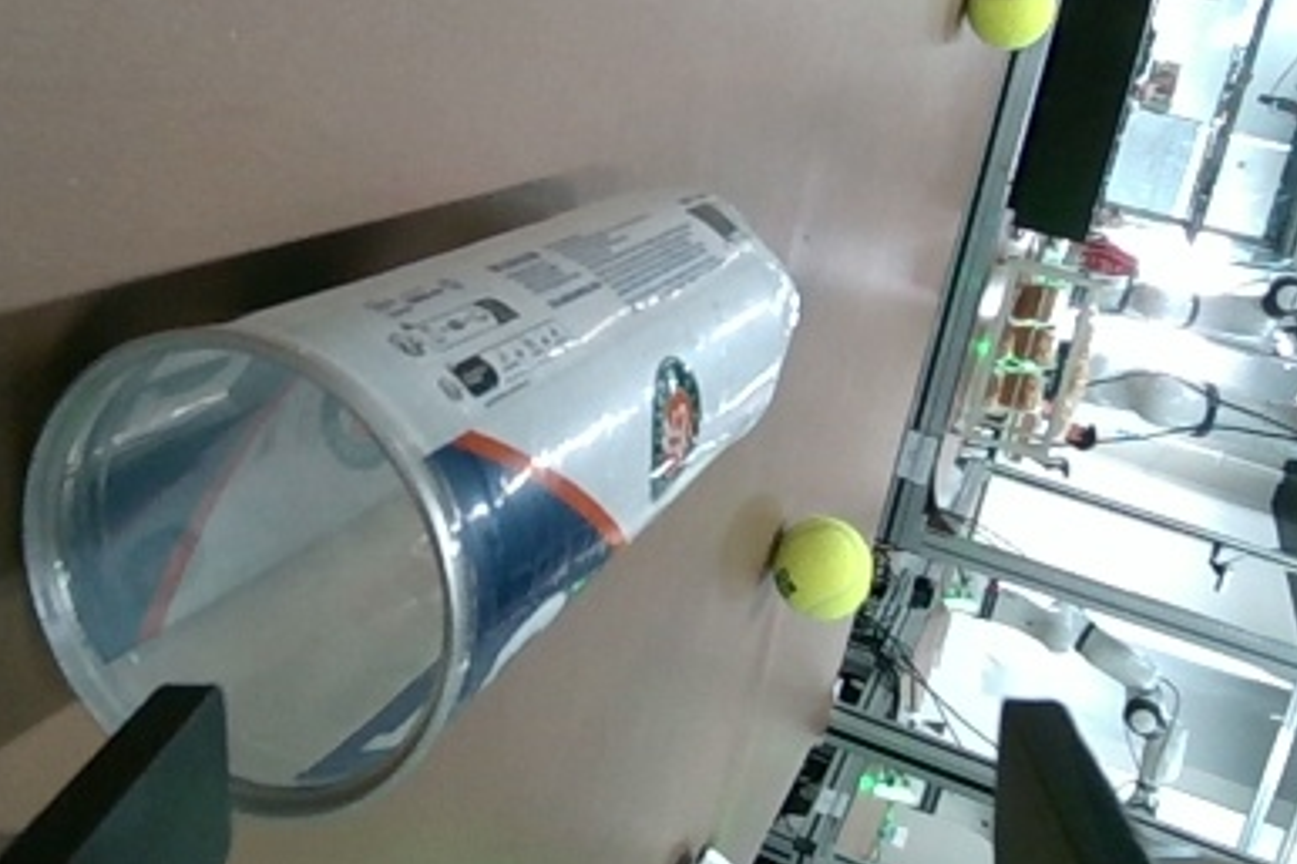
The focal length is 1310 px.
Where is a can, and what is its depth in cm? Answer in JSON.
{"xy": [324, 505], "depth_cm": 25.5}
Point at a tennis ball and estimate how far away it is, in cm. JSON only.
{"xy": [1009, 8], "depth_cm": 101.2}
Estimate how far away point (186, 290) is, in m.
0.22
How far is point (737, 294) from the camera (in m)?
0.32
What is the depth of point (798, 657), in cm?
114.3
